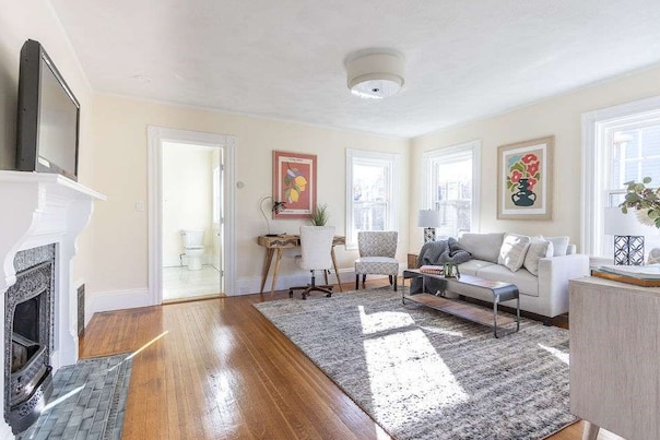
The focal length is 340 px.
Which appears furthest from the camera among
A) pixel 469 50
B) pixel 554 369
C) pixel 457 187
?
pixel 457 187

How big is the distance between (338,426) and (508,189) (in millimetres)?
3742

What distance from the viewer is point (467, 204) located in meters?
5.03

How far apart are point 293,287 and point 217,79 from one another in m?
2.68

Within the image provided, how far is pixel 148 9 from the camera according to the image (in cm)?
220

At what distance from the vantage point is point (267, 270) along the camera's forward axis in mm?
4606

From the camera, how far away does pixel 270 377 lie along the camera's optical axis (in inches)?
87.8

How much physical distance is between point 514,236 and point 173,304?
4033 millimetres

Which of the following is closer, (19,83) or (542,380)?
(19,83)

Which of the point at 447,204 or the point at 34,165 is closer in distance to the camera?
the point at 34,165

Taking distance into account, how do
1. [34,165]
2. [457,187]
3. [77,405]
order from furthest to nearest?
[457,187] > [77,405] > [34,165]

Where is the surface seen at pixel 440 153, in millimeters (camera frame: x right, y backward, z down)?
(1759, -5306, -1058)

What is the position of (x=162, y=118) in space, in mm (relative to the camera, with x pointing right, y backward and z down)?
(-1985, -4012, -1205)

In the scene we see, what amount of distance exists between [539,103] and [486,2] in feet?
7.79

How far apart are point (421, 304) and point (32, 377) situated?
10.6 feet

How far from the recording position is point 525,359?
2411 millimetres

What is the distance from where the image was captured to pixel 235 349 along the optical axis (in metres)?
2.67

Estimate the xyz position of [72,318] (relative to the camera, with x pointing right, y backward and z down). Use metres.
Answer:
(-1.86, -2.49, 0.71)

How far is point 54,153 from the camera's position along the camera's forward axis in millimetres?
1870

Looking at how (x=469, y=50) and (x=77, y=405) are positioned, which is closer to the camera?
(x=77, y=405)

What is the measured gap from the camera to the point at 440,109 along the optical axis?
4291 millimetres

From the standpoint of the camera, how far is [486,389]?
201 centimetres

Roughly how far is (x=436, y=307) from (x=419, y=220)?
69.2 inches
